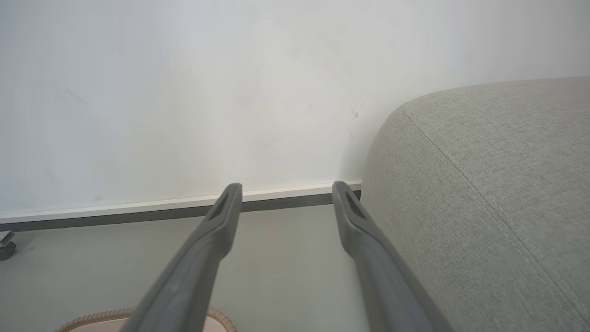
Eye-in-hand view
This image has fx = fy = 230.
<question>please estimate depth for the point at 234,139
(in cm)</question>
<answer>47.1 cm</answer>
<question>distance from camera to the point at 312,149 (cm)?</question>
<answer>48.6 cm</answer>
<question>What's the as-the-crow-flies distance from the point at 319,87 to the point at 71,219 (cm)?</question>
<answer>75.8 cm</answer>
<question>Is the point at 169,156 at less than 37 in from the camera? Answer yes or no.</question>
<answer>yes</answer>
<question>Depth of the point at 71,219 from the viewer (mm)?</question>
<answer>610 mm</answer>
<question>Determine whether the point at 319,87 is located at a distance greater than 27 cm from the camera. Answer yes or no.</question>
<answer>yes</answer>
